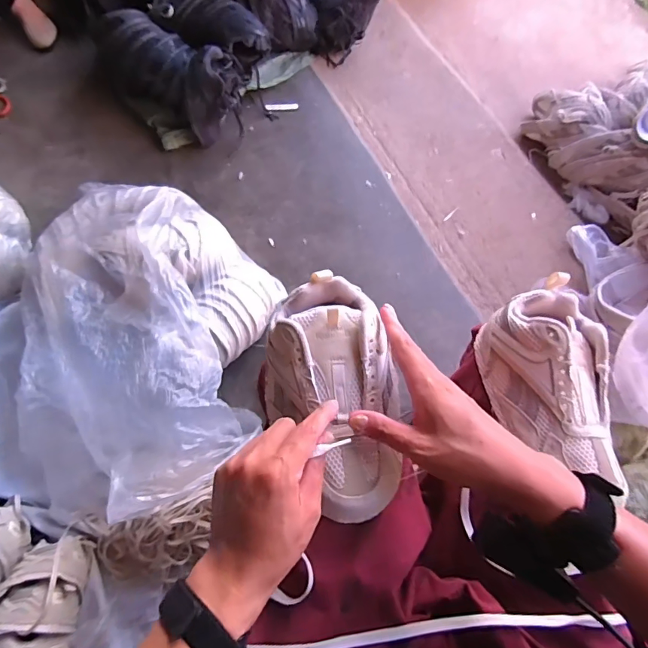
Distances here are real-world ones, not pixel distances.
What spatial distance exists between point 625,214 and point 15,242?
1.408 m

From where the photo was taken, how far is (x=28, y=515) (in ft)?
2.363

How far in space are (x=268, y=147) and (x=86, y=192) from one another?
0.464 m

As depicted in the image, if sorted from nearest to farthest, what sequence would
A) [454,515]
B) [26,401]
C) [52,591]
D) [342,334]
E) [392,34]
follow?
[342,334]
[454,515]
[52,591]
[26,401]
[392,34]

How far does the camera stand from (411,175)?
1.096m

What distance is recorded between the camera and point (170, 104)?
1.014 meters

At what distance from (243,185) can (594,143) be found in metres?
0.886

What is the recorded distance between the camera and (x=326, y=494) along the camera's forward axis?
1.187ft

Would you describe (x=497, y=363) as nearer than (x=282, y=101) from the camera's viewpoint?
Yes

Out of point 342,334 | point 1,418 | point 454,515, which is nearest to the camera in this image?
point 342,334

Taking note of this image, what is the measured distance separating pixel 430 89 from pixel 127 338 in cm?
107.2

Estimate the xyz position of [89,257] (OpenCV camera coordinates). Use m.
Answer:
(-0.446, -0.127, 0.765)

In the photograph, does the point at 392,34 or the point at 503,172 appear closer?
the point at 503,172

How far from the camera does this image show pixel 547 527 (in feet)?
1.033

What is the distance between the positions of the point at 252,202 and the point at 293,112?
0.300 meters

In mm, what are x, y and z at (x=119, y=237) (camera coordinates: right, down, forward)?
(-396, -167, 781)

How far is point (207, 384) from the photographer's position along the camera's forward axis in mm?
701

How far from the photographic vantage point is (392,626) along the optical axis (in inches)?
14.83

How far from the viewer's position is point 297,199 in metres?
1.053

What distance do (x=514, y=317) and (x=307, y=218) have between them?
68.2 cm

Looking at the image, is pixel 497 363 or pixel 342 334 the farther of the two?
pixel 497 363

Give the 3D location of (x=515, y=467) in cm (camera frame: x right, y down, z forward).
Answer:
(13.3, 10.0, 31.3)

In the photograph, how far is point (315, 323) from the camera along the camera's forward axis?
385 millimetres
